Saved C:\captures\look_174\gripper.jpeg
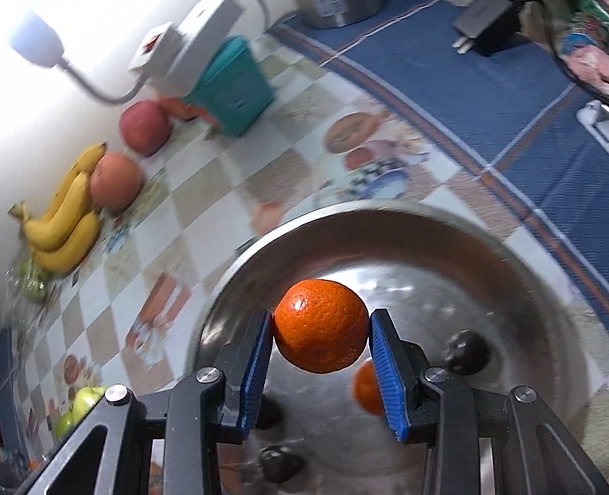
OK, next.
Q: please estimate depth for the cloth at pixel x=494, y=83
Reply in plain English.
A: I'd say 8.5 inches.
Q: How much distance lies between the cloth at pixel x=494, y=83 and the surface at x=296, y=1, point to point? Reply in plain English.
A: roughly 11.5 inches
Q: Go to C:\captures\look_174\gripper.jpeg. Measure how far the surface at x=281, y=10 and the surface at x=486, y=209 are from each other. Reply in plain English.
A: Roughly 17.1 inches.
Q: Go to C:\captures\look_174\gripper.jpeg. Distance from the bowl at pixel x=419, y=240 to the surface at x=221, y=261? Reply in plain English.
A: Roughly 6.3 inches in a straight line.
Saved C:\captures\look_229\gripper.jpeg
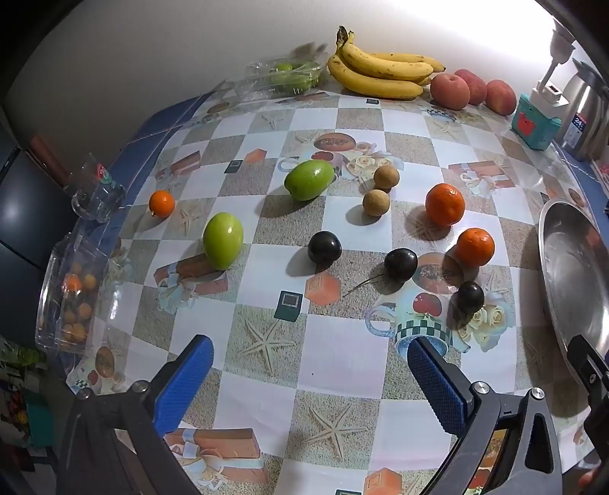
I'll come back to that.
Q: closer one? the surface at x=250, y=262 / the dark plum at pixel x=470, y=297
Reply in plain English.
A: The dark plum at pixel x=470, y=297 is nearer.
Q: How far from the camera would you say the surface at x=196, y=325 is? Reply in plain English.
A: Maybe 7.8 inches.
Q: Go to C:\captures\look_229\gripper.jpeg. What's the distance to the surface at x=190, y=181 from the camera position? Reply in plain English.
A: 11.2 inches, roughly.
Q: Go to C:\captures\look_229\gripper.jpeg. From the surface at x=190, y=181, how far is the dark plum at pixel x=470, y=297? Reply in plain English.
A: They're about 14.0 inches apart.
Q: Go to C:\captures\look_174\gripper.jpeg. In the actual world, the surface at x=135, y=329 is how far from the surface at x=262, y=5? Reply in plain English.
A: About 17.1 inches.
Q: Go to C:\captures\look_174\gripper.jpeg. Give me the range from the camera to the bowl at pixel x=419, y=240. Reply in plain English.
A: 7.1 inches, roughly.
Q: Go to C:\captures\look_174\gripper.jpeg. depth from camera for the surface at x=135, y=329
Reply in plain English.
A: Its depth is about 10.7 inches.
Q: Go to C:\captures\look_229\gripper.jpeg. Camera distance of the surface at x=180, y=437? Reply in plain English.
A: It's 6.1 inches away.
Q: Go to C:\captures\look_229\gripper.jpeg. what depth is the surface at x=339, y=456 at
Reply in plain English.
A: 5.4 inches or so.
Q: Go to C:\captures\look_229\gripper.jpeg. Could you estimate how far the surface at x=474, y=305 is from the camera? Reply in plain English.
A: Depth: 6.1 inches.
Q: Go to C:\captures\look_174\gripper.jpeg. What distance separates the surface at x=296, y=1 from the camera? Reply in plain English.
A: The camera is 12.9 inches from the surface at x=296, y=1.
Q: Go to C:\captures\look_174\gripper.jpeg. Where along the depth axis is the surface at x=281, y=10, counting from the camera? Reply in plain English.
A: Its depth is about 15.1 inches.
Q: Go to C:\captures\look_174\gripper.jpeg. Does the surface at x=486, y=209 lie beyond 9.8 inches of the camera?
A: no
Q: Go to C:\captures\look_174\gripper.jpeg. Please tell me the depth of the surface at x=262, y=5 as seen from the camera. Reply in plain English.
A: Approximately 12.9 inches.
